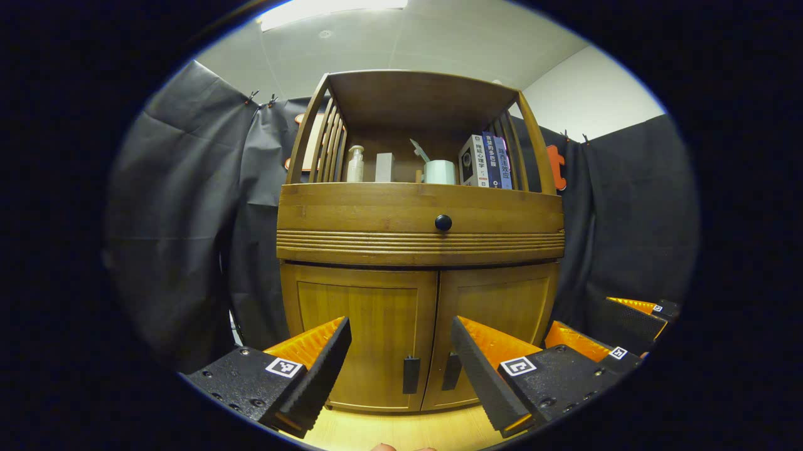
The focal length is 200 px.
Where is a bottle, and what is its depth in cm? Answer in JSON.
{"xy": [355, 163], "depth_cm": 53.0}
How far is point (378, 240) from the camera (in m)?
0.291
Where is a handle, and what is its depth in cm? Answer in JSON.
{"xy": [411, 362], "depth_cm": 29.0}
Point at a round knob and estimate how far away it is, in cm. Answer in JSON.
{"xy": [441, 221], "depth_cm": 28.0}
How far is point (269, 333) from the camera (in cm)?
56.2
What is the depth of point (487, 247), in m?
0.291
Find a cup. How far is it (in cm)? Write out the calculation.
Position in the image: (439, 170)
Endpoints: (423, 170), (454, 172)
Size in the image = √((454 − 423)² + (172 − 170)²) = 31 px
Real size ≈ 7.4 cm
Distance = focal length × real size / size in the image = 200 × 7.4 / 31 = 47.7 cm
